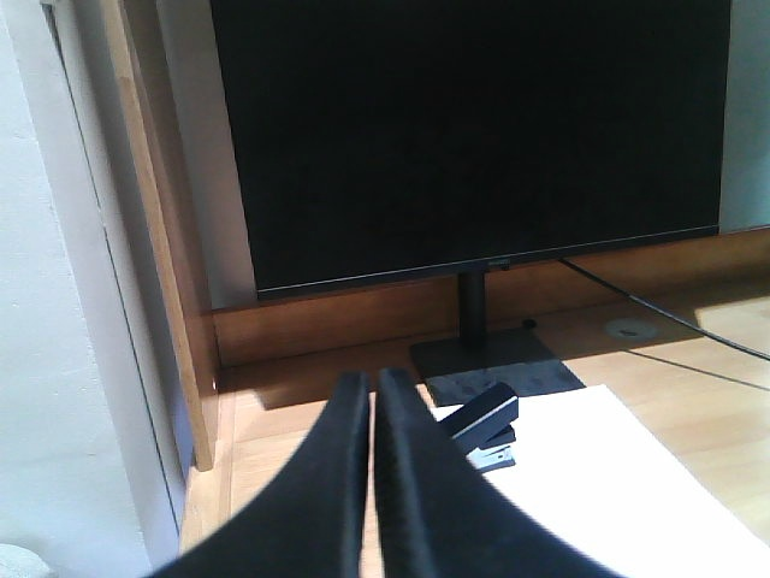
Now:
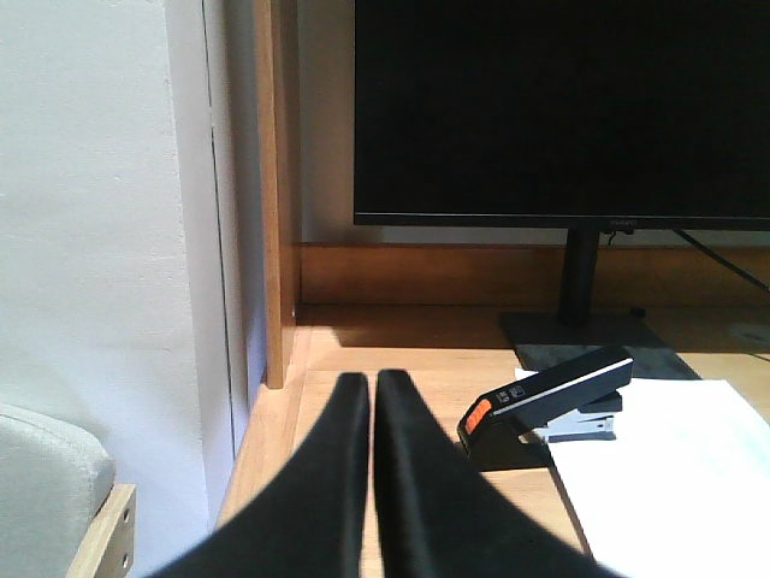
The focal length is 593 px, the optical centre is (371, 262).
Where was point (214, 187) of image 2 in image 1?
[115, 284]
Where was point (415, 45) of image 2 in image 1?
[289, 131]
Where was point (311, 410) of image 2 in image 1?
[242, 488]
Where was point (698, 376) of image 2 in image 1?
[582, 383]
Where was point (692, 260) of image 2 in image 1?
[569, 269]
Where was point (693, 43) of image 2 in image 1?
[533, 100]
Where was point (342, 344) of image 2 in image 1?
[265, 407]
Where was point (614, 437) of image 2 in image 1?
[514, 463]
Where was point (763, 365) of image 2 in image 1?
[636, 361]
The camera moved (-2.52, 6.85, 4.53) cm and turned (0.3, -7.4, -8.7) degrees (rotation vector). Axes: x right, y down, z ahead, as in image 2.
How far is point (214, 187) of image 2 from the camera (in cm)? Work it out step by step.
Same point in image 1: (115, 284)
Lens distortion: small
With the camera's turn undone = (115, 284) rotated by (-0.3, 7.4, 8.7) degrees = (201, 254)
Parallax in y = 254 - 187 = 67 px
Pixels from centre = 254 - 262 = -8 px
Depth = (focal length × move down - pixels from centre × move ahead) / parallax = (593 × 6.85 - (-8) × 4.53) / 67 = (4062.05 - (-36.24)) / 67 = 4098.29 / 67 = 61.2 cm
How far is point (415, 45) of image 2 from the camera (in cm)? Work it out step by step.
Same point in image 1: (289, 131)
Lens distortion: small
With the camera's turn undone = (289, 131) rotated by (-0.3, 7.4, 8.7) degrees = (386, 130)
Parallax in y = 130 - 45 = 85 px
Pixels from centre = 130 - 262 = -132 px
Depth = (focal length × move down - pixels from centre × move ahead) / parallax = (593 × 6.85 - (-132) × 4.53) / 85 = (4062.05 - (-597.96)) / 85 = 4660.01 / 85 = 54.8 cm
